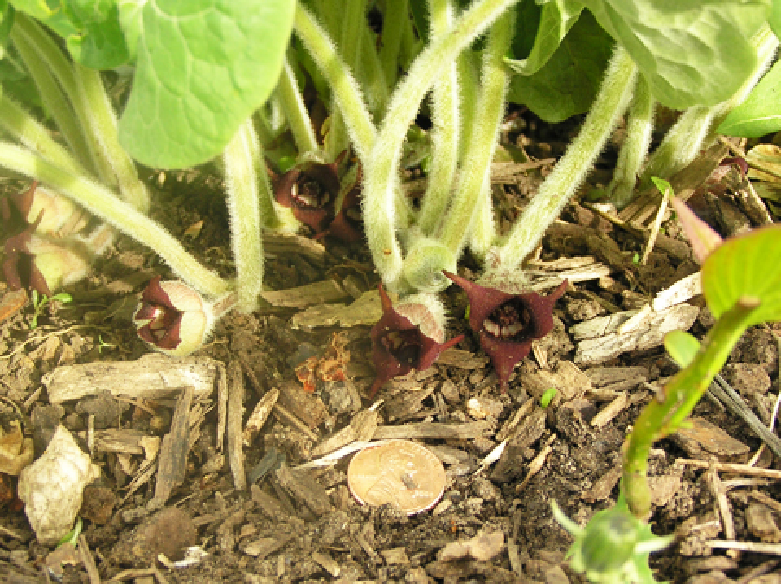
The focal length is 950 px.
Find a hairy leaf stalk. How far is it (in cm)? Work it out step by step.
Pixel: (573, 161)
Edges: (506, 267), (633, 62)
Size in the image = √((633 - 506)² + (267 - 62)²) = 241 px
Real size ≈ 5.4 cm
Depth = focal length · real size / size in the image = 950 · 5.4 / 241 = 21.3 cm
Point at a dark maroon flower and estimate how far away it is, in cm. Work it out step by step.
Pixel: (508, 322)
Edges: (445, 272), (531, 342)
Size in the image = √((531 - 445)² + (342 - 272)²) = 111 px
Real size ≈ 2.3 cm
Depth = focal length · real size / size in the image = 950 · 2.3 / 111 = 19.7 cm
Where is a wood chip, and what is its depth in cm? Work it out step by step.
Pixel: (134, 378)
Edges: (44, 384), (223, 370)
Size in the image = √((223 - 44)² + (384 - 370)²) = 180 px
Real size ≈ 3.9 cm
Depth = focal length · real size / size in the image = 950 · 3.9 / 180 = 20.6 cm
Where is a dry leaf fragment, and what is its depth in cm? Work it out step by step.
Pixel: (56, 487)
Edges: (39, 542), (70, 435)
Size in the image = √((70 - 39)² + (542 - 435)²) = 111 px
Real size ≈ 2.2 cm
Depth = focal length · real size / size in the image = 950 · 2.2 / 111 = 18.8 cm
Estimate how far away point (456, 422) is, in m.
0.20
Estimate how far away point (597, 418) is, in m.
0.20
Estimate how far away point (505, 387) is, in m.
0.20
